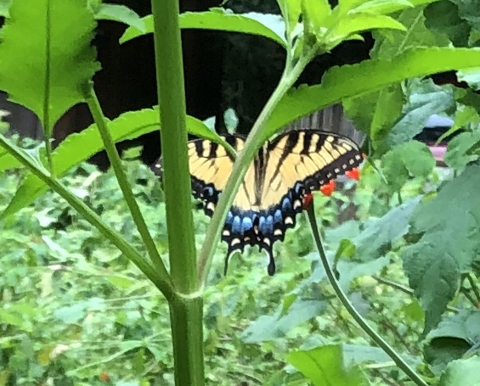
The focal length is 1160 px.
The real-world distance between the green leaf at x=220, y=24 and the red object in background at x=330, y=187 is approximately one hundred ninety-three millimetres.
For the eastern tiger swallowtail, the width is ninety-two millimetres.
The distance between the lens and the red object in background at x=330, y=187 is six hundred thirty-two millimetres.
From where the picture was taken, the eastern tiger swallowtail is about six hundred fifty-six millimetres away.
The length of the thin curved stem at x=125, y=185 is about seventy-four millimetres.
